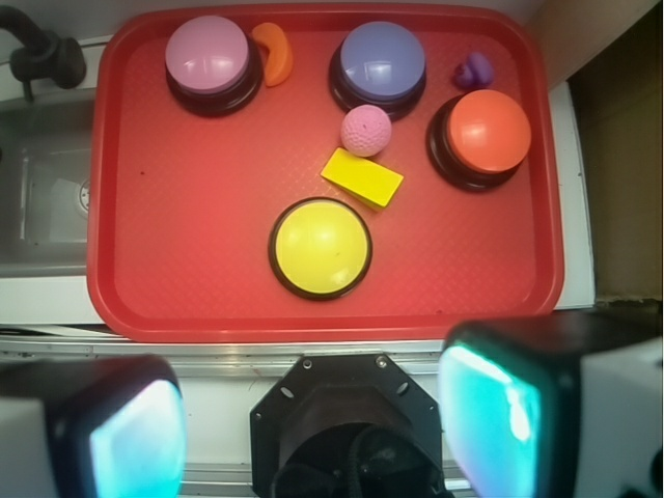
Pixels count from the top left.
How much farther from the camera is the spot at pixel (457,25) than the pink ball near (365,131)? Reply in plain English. The depth gap between the pink ball near (365,131) and the farther spot at pixel (457,25) is 42 mm.
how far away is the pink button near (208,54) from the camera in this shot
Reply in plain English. The pink button near (208,54) lies at roughly 277 mm from the camera.
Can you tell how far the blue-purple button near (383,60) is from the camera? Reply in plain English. The blue-purple button near (383,60) appears at a camera distance of 275 mm.
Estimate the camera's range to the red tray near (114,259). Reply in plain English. In camera coordinates, the red tray near (114,259) has a depth of 293 mm.
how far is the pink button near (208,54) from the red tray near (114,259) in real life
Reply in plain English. The red tray near (114,259) and the pink button near (208,54) sit about 193 mm from each other.
